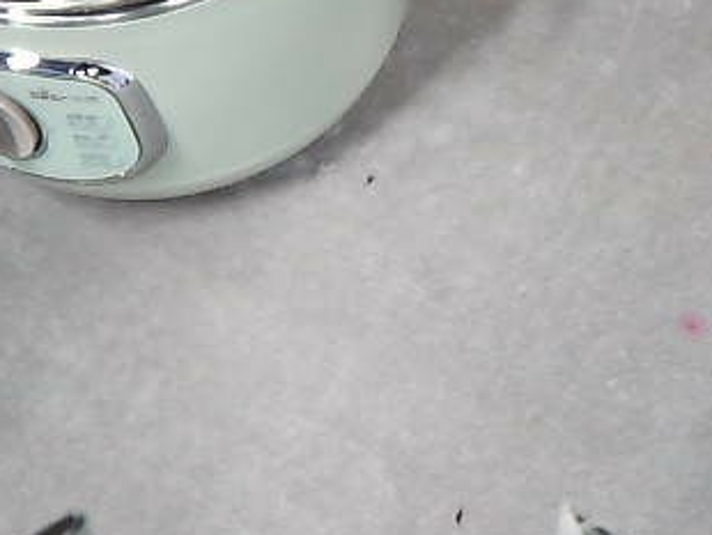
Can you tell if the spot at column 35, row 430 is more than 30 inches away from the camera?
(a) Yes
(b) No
(b)
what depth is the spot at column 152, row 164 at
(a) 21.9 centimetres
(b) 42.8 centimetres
(b)
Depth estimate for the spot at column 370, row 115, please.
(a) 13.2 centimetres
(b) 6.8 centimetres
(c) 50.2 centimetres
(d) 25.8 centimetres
(c)
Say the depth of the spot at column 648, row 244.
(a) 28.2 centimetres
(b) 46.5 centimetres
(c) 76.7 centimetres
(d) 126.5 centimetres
(b)
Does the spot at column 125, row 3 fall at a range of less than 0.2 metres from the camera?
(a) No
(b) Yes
(a)
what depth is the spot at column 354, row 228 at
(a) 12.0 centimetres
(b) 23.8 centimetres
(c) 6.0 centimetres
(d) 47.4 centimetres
(d)
